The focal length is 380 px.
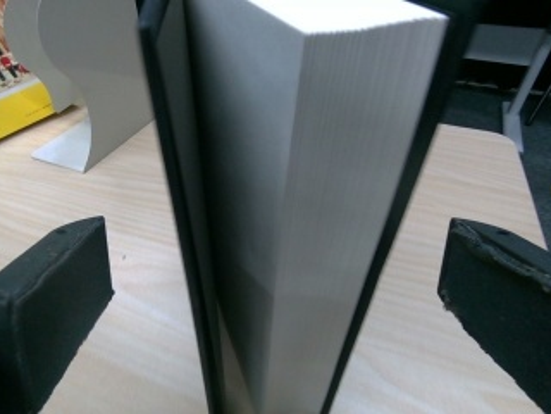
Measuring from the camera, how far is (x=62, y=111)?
1.574 feet

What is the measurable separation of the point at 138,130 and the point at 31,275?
0.41 m

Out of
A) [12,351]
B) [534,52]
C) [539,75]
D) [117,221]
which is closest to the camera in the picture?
[12,351]

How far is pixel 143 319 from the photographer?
25.1cm

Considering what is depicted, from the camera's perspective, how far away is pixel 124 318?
0.25m

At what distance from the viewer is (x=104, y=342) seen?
0.774ft

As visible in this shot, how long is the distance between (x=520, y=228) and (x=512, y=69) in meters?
2.06

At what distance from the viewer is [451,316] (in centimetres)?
26.9

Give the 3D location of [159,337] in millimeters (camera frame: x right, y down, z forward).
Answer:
(-78, 87, 243)

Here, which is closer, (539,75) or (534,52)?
(534,52)

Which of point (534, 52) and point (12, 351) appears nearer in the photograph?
point (12, 351)

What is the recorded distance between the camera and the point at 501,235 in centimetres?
8.4

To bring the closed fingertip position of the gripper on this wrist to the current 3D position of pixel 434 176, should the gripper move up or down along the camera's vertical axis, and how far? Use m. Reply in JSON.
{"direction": "up", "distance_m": 0.037}

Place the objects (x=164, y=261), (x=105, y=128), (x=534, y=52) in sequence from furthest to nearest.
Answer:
(x=534, y=52) → (x=105, y=128) → (x=164, y=261)

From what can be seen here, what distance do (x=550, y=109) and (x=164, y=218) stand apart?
2.17 m

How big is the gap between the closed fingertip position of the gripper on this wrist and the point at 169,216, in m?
0.24

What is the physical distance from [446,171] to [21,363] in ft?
1.35

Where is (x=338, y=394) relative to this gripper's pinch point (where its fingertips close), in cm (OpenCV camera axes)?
(3.8, 10.3, 11.1)

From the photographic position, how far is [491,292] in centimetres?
8.0

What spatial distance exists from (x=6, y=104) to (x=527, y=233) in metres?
0.56

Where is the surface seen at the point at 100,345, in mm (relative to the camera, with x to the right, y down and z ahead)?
(-114, 91, 234)

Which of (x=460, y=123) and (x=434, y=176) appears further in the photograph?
(x=460, y=123)

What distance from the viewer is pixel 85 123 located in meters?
0.46

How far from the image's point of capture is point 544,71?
1867 mm

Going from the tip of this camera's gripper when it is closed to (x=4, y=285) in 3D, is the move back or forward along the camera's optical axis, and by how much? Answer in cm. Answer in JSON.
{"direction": "back", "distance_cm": 5.4}

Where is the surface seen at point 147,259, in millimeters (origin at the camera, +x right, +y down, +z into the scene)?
(-103, 42, 292)
